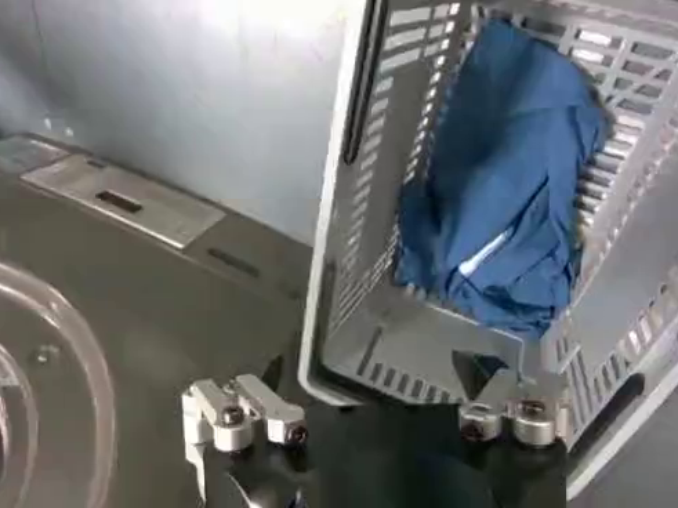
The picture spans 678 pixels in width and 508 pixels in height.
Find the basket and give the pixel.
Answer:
(365, 180)

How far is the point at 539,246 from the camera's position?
0.472 metres

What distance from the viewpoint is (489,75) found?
16.84 inches

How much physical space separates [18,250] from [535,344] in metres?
0.632

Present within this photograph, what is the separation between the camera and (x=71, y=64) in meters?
0.631

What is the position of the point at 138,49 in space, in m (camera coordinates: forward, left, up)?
(0.581, 0.254, 0.261)

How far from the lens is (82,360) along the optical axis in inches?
18.17

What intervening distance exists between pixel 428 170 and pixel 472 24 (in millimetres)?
149

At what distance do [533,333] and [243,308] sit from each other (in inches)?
13.80

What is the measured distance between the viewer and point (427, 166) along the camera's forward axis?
1.654ft

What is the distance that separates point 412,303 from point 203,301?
10.18 inches

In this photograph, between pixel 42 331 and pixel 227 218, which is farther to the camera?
pixel 227 218

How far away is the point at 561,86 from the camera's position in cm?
40.0

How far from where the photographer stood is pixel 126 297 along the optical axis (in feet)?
1.745

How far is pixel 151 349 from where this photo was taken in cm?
48.6

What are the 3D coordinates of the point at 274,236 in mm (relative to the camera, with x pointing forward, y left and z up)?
(673, 95, 26)

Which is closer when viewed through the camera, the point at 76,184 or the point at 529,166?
the point at 529,166

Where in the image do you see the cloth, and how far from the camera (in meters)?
[503,180], 0.452 meters
